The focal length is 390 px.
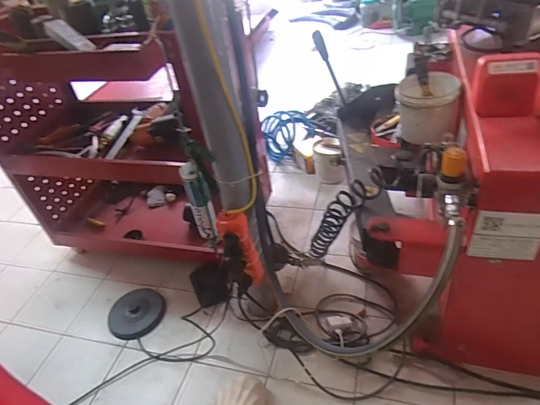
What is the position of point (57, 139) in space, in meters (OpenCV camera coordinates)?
(-0.802, -0.236, 1.477)

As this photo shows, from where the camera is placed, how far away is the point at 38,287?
4.486ft

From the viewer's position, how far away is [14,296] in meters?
1.36

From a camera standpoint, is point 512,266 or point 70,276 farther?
point 70,276

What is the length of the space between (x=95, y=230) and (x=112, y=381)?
624 mm

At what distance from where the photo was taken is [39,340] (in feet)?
3.80

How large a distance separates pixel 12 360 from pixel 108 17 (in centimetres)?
100.1

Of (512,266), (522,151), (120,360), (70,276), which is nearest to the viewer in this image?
(522,151)

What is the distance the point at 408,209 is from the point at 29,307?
132.4cm

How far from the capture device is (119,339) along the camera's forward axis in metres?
1.09

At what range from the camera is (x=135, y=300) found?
1167 mm

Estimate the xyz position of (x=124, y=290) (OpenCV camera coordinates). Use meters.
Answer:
(-0.479, 0.289, 1.288)

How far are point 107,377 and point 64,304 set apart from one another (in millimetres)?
344

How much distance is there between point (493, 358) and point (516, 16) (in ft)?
2.43

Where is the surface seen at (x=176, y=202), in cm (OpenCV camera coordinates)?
(-36.2, -0.1, 151.1)

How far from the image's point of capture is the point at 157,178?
1.76m

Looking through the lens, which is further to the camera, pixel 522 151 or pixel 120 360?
pixel 120 360

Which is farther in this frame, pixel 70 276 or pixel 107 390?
pixel 70 276

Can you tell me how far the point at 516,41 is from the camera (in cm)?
86.4

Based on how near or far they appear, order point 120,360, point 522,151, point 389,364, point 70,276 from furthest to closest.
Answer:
point 70,276 > point 120,360 > point 389,364 > point 522,151

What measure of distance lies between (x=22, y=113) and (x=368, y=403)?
1.38 metres

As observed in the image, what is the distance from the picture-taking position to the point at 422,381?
2.874 feet

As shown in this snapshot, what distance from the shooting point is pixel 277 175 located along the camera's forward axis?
5.596 feet
